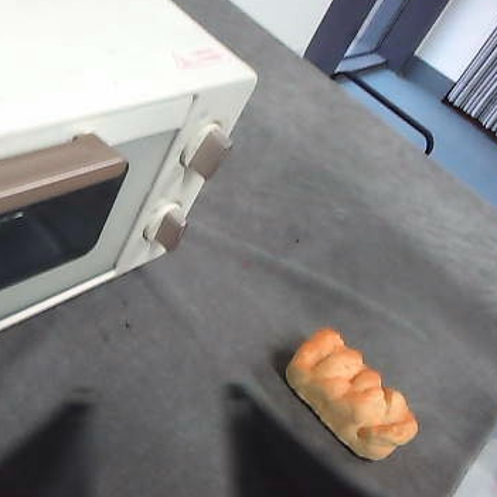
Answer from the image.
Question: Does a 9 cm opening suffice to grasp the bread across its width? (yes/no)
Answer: yes

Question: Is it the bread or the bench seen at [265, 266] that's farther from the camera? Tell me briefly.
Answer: The farther one is the bench.

